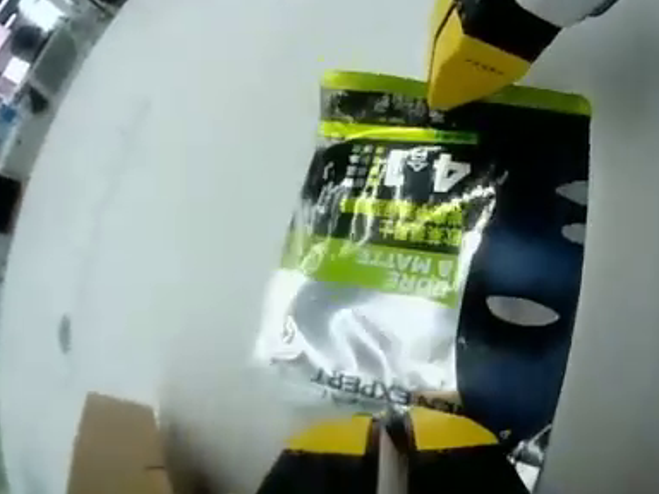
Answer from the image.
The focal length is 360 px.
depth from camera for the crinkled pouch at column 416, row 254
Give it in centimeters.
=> Around 13.4 centimeters
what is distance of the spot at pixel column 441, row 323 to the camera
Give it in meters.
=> Around 0.123 meters
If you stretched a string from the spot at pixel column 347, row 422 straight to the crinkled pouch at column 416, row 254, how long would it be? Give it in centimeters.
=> Around 6.7 centimeters
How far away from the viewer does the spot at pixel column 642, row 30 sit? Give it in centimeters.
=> Around 10.4 centimeters
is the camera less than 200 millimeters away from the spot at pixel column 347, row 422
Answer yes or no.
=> Yes
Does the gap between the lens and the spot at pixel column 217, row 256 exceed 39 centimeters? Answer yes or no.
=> No
